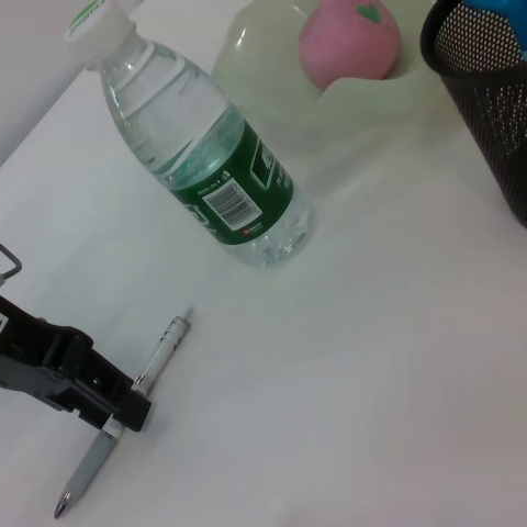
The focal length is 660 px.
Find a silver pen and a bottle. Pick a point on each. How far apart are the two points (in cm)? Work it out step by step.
Silver pen: at (105, 439), depth ~ 39.4 cm
Bottle: at (174, 118), depth ~ 34.1 cm
Offset in the image plane ~ 18.3 cm
Depth offset = 39.4 - 34.1 = 5.3 cm
Distance = sqrt(offset in the image plane**2 + depth offset**2) = sqrt(18.3**2 + 5.3**2) = 19.1 cm
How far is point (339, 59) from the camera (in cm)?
42.2
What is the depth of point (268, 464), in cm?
32.2
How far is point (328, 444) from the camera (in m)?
0.309
